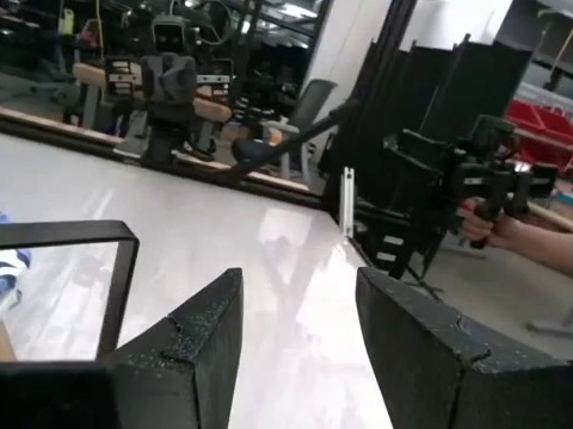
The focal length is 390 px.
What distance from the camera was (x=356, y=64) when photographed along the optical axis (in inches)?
81.69

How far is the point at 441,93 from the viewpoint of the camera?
163.8cm

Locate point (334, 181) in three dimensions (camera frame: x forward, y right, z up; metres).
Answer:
(0.675, 0.082, 0.057)

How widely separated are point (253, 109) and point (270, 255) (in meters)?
1.16

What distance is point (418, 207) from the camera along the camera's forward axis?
0.71 meters

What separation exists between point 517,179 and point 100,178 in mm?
621

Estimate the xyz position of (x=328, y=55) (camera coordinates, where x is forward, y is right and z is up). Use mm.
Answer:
(2118, 227, 865)

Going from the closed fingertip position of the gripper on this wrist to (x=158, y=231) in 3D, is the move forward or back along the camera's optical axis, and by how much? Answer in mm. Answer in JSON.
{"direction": "forward", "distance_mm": 355}

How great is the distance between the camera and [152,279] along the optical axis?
0.38 meters

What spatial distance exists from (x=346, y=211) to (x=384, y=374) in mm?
546

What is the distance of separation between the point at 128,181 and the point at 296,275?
1.008 feet

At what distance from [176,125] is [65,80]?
1.92m

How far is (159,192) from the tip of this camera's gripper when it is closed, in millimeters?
508

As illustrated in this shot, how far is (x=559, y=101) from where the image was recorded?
8.446 ft

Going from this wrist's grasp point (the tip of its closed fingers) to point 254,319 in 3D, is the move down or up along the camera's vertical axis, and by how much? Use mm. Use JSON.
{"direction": "down", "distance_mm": 79}

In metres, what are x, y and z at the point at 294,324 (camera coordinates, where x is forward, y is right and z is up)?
(0.373, 0.007, -0.106)

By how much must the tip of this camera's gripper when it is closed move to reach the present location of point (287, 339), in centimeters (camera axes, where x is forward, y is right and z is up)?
(24.1, -0.4, -9.3)

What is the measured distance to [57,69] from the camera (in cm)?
207.3

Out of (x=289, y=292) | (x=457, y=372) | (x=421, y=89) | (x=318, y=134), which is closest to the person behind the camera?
(x=457, y=372)

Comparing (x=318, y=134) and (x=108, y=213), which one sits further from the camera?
(x=318, y=134)

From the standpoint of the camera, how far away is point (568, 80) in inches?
101.47

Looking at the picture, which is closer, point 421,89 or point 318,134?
point 318,134

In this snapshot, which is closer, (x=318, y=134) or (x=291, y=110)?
(x=318, y=134)

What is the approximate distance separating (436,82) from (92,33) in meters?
1.69

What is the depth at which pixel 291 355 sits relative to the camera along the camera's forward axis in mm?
332

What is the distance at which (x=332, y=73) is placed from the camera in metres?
2.13

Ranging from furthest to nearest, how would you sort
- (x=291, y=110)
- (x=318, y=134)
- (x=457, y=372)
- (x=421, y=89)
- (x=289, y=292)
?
(x=421, y=89)
(x=291, y=110)
(x=318, y=134)
(x=289, y=292)
(x=457, y=372)
